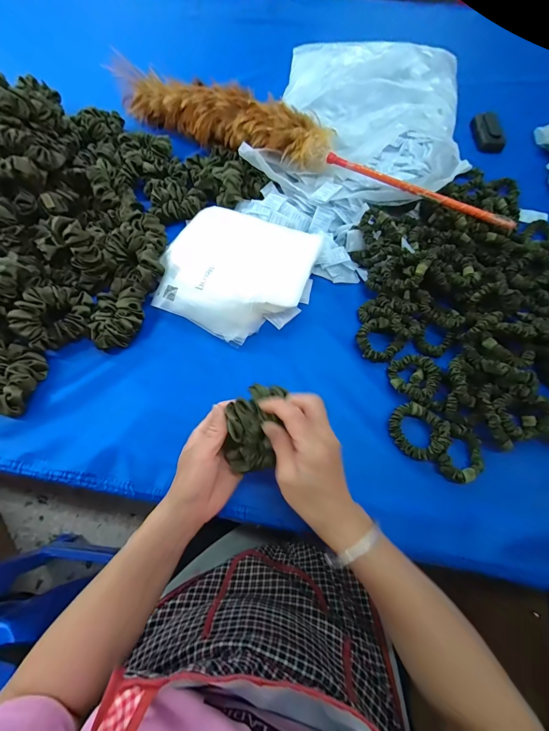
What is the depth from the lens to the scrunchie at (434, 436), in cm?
37.9
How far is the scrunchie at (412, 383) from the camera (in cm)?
40.9
